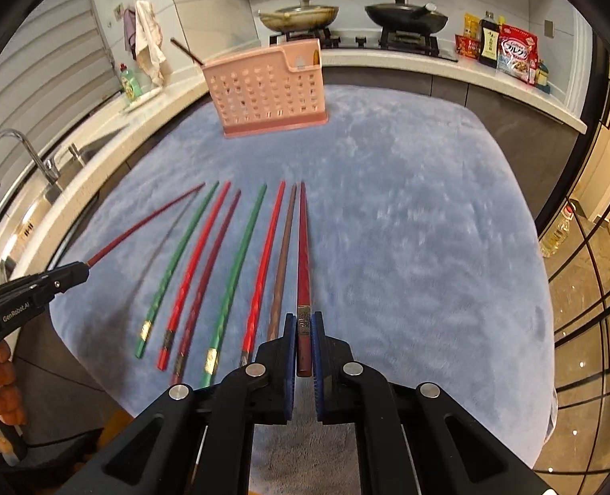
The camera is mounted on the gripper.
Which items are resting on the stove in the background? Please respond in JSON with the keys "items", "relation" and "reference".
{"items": "two pans", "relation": "on", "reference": "stove"}

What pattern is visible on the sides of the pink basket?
Rows of small holes

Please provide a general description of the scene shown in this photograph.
The photograph shows a kitchen in which red, green and brown chopsticks are laid out on a blue-grey surface, with a pink basket behind them. Black gripper jaws extend from the bottom edge towards one of the chopsticks, and another gripper holds a red chopstick at the left. A counter with a sink and a stove runs along the background.

I want to know how far the point at [129, 311] is from the point at [202, 218]. (Unit: inches)
Approx. 5.6 inches

Please identify which of the holder at [267, 96] and the point at [129, 266] is nearest the camera.
The point at [129, 266]

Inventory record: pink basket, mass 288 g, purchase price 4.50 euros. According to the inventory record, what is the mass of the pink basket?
The recorded mass of the pink basket is 288 g.

The point at [235, 289] from the holder at [267, 96], distance? (Unit: inches)
Approx. 11.9 inches

